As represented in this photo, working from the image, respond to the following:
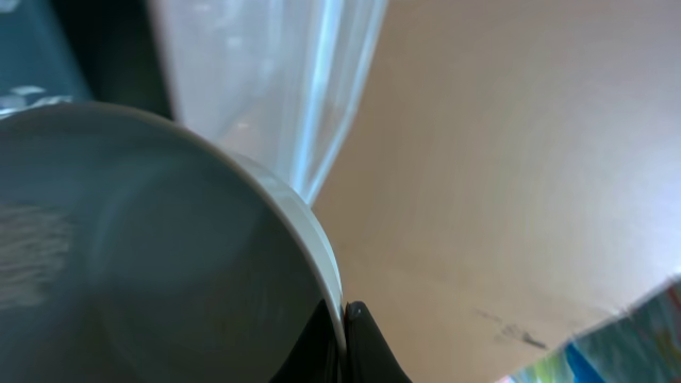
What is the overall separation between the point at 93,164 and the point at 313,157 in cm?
25.4

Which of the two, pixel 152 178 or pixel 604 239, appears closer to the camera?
pixel 152 178

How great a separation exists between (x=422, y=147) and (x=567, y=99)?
0.748 ft

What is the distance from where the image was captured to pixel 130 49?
17.8 centimetres

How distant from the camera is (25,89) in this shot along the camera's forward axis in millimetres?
134

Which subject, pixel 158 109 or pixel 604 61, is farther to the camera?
pixel 604 61

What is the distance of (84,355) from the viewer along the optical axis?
110 mm

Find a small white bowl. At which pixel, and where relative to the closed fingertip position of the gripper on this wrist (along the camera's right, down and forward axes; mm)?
[160,245], offset (-59, -16, 19)

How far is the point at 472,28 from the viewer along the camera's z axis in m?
0.477

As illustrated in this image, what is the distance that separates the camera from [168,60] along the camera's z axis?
8.30 inches

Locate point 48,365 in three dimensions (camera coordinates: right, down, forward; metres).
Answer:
(-0.091, 0.054, 0.106)

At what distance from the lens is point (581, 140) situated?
21.24 inches

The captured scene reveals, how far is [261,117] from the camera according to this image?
15.62 inches

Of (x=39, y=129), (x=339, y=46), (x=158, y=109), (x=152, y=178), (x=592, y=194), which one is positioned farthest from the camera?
(x=592, y=194)

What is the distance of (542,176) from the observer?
59.8 centimetres

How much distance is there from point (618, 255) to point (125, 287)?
0.833m

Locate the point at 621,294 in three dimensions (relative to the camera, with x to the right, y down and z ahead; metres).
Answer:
(0.601, 0.218, 0.733)

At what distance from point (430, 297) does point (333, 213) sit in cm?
36.5
